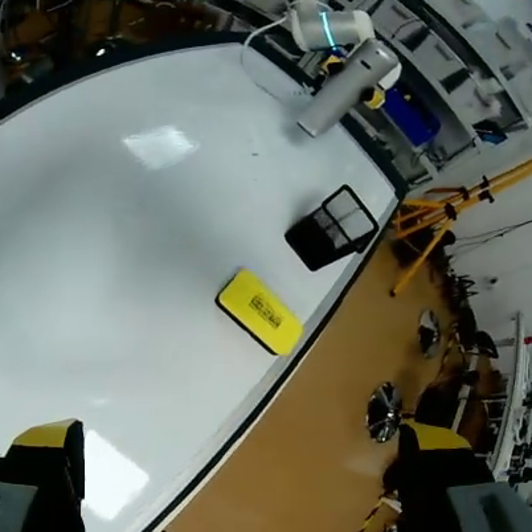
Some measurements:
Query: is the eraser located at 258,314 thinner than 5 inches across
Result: yes
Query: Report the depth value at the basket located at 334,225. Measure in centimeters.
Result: 32.0 centimeters
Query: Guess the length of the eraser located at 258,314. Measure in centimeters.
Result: 11.4 centimeters
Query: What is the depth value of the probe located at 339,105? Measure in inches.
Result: 11.6 inches
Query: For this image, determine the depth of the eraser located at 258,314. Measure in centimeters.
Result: 32.7 centimeters
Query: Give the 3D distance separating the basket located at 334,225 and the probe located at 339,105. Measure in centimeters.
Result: 18.1 centimeters
